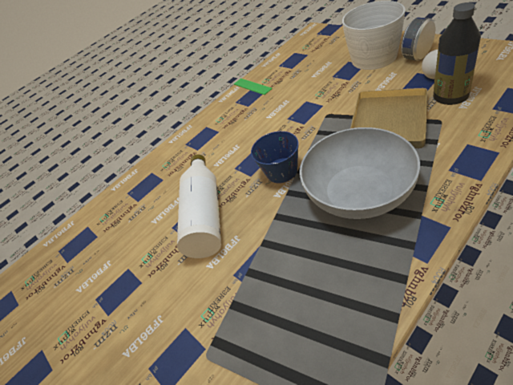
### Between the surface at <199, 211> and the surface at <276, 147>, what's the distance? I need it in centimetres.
20.3 cm

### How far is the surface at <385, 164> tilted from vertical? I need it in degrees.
52°

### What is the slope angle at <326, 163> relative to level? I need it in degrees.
48°

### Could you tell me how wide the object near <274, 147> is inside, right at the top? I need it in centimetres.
8.4 cm

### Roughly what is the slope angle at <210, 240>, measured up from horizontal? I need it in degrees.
90°

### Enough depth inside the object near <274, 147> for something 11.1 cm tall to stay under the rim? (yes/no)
no

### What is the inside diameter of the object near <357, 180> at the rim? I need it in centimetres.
17.4 cm

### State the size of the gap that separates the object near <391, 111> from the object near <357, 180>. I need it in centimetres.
2.4 cm

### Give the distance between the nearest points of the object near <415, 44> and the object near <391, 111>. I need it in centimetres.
10.7 cm

